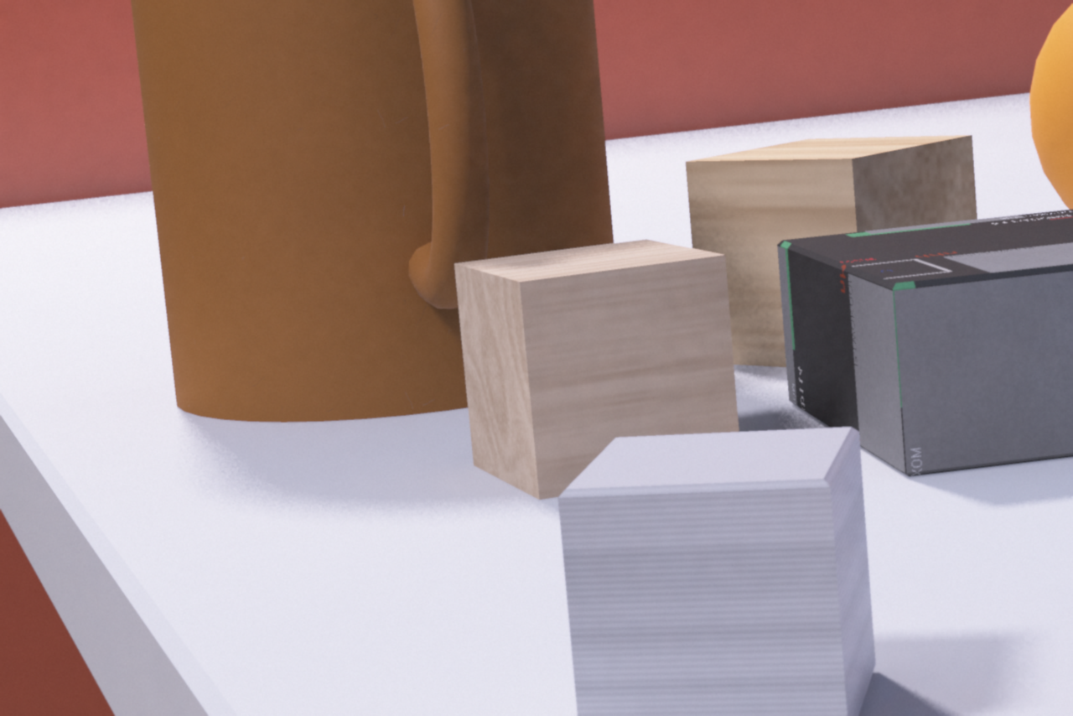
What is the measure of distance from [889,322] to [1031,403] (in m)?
0.025

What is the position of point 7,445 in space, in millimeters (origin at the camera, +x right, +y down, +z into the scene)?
(-109, 18, 522)

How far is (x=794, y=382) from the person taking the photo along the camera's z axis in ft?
1.452

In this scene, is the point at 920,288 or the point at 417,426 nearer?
the point at 920,288

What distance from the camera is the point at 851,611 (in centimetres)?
26.2

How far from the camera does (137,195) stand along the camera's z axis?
1067 millimetres

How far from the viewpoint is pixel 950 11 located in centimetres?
118.3

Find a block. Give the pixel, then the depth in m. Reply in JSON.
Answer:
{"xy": [720, 576], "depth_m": 0.255}

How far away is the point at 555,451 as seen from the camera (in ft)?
1.271

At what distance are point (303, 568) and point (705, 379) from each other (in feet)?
0.245

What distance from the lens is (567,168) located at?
1.591 feet

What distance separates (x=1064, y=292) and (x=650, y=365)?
63 millimetres

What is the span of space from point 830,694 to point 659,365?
0.141 m

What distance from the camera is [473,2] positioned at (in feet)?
1.532

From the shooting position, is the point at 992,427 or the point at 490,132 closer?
the point at 992,427

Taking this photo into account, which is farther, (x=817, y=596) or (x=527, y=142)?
(x=527, y=142)

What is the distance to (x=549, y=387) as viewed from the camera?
1.266 feet

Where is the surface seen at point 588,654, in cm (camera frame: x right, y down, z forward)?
(0.5, 3.0, 26.0)
